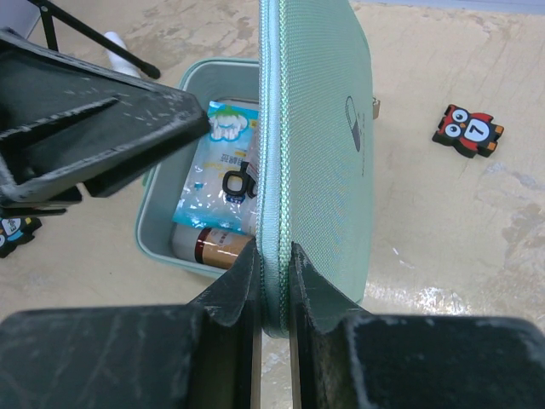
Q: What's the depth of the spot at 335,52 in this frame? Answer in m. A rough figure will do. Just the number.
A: 0.19
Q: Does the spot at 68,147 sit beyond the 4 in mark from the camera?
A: Yes.
